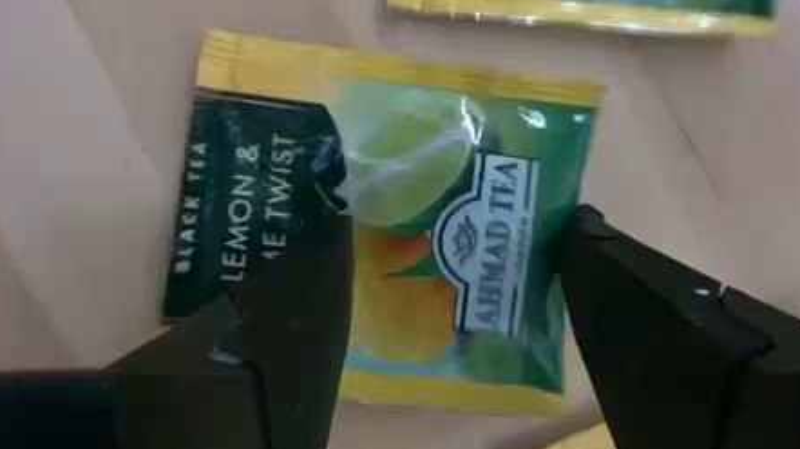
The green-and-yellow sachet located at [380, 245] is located 0.7in from the end effector's fingertips.
